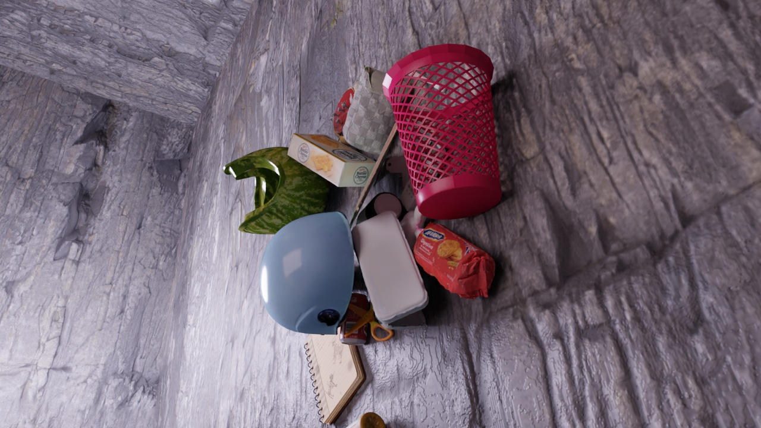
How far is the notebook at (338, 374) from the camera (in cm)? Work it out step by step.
Endpoints: (312, 334), (331, 424)
True size ≈ 19.6 cm
Apparent size = √((331 - 312)² + (424 - 334)²) = 92 px
Focal length ≈ 550 px
Distance from the camera = focal length × true size / apparent size = 550 × 19.6 / 92 = 117.2 cm
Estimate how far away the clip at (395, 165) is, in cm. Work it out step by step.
Endpoints: (396, 140), (406, 186)
True size ≈ 9.6 cm
Apparent size = √((406 - 396)² + (186 - 140)²) = 47 px
Distance from the camera = focal length × true size / apparent size = 550 × 9.6 / 47 = 112.3 cm
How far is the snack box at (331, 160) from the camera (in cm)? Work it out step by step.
Endpoints: (290, 139), (368, 179)
True size ≈ 19.7 cm
Apparent size = √((368 - 290)² + (179 - 139)²) = 88 px
Distance from the camera = focal length × true size / apparent size = 550 × 19.7 / 88 = 123.1 cm
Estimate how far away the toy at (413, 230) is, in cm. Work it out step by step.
Endpoints: (417, 207), (411, 249)
True size ≈ 7.9 cm
Apparent size = √((417 - 411)² + (249 - 207)²) = 42 px
Distance from the camera = focal length × true size / apparent size = 550 × 7.9 / 42 = 103.5 cm
